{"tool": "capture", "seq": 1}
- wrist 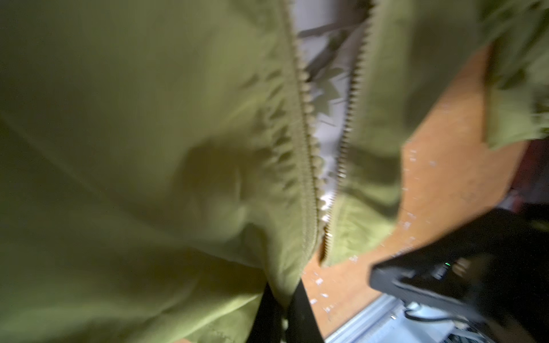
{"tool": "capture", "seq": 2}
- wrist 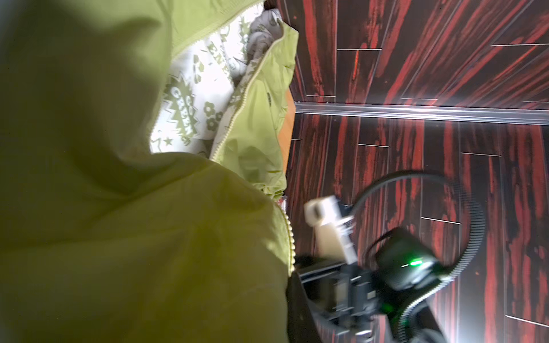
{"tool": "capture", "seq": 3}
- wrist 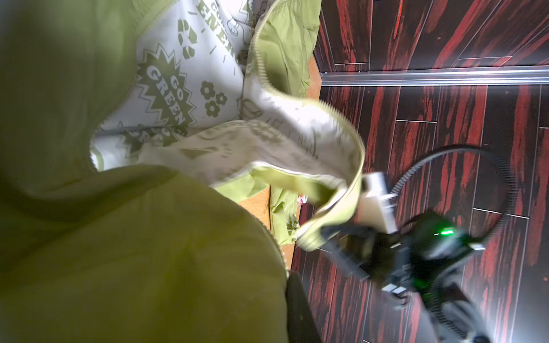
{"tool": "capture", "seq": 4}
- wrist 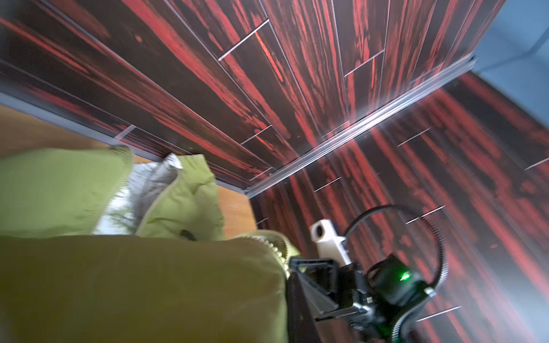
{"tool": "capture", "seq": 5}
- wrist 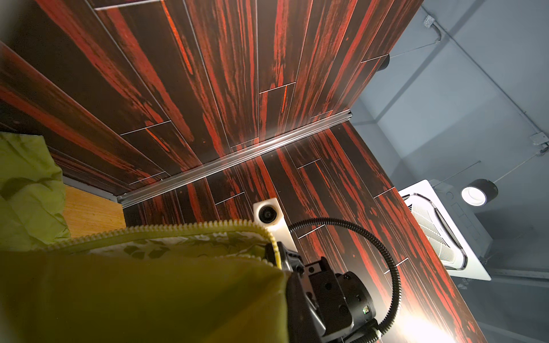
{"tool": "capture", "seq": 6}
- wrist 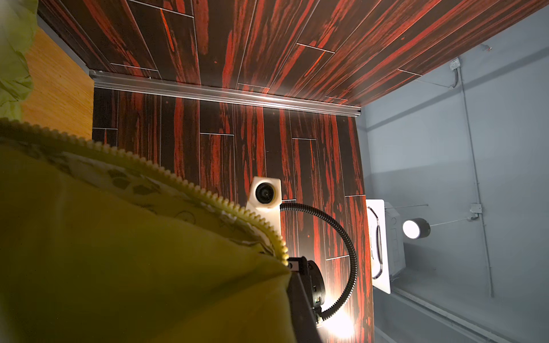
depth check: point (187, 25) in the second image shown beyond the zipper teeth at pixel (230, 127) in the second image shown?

no

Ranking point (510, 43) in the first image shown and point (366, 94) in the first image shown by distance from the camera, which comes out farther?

point (510, 43) in the first image shown

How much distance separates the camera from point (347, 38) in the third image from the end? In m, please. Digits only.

0.416

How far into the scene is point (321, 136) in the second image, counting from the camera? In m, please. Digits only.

0.787

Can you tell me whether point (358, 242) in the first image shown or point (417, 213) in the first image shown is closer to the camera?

point (358, 242) in the first image shown

